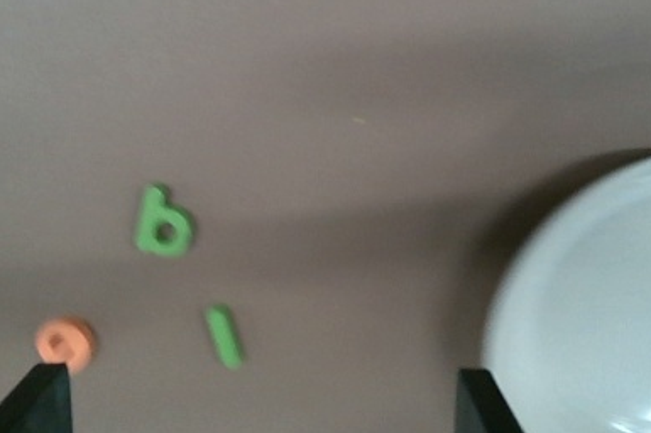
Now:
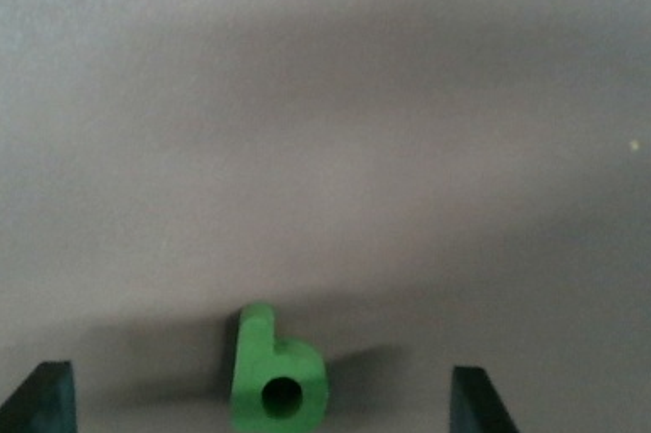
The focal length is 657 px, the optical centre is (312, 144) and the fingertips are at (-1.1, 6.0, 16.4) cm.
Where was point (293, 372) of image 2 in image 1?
[173, 221]
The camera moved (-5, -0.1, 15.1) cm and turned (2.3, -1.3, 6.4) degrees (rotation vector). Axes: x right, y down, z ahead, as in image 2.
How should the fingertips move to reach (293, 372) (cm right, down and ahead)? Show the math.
Same point in image 1: (173, 221)
Lens distortion: small
Corrected for the turn = (173, 221) rotated by (-2.3, 1.3, -6.4) degrees = (199, 262)
Parallax in y = 262 - 372 = -110 px
Pixels from centre = 262 - 144 = 118 px
Depth = (focal length * move down - pixels from centre * move ahead) / parallax = (657 * (-0.1) - 118 * 15.1) / (-110) = (-65.7 - 1781.8) / (-110) = -1847.5 / (-110) = 16.8 cm
Right of the camera = (x - centre x) * depth / focal length = (293 - 312) * 16.8 / 657 = -0.5 cm
Down from the camera = (y - centre y) * depth / focal length = (372 - 144) * 16.8 / 657 = 5.8 cm
Offset = (right, down, depth) - fingertips = (-0.5, 5.8, 16.8) - (-1.1, 6.0, 16.4) = (0.6, -0.2, 0.4) cm
Is that point where the fingertips would close? yes
